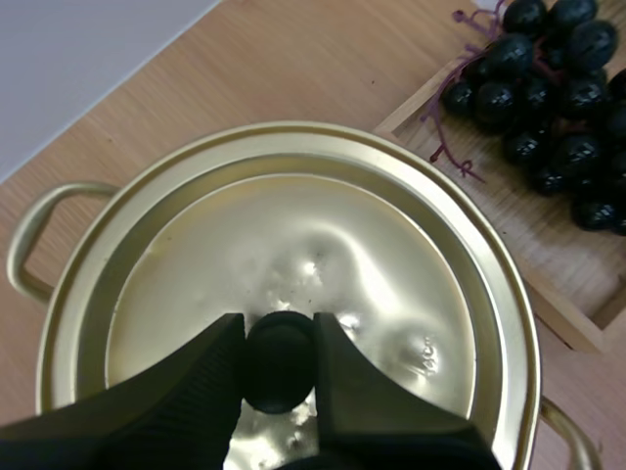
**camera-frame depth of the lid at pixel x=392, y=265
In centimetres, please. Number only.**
14.2

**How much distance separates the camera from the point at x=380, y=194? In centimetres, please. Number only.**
14.5

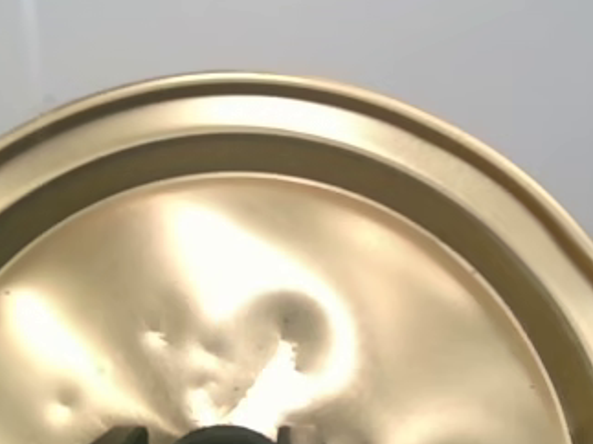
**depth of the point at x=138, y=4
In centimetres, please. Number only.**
45.1

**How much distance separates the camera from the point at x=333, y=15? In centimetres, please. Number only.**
45.2

